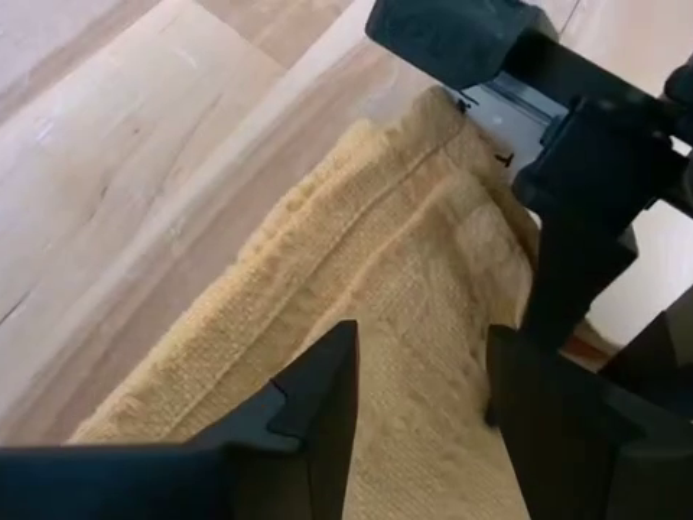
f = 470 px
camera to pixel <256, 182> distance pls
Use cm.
14.6 cm
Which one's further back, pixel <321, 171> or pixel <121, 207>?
Pixel <321, 171>
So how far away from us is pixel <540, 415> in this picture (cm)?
7.4 cm
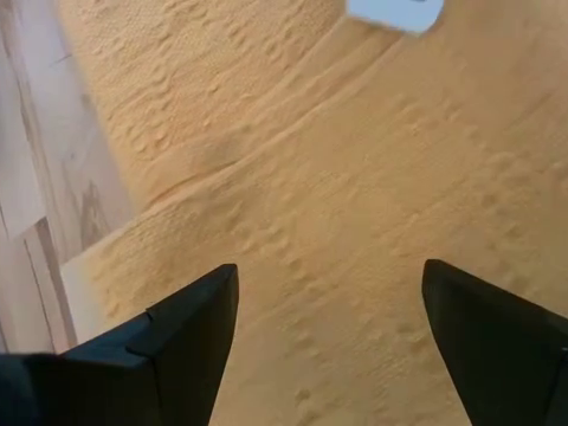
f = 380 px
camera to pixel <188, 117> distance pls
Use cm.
18.0 cm
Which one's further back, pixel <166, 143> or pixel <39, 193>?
Pixel <39, 193>
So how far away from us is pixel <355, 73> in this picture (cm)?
14.7 cm
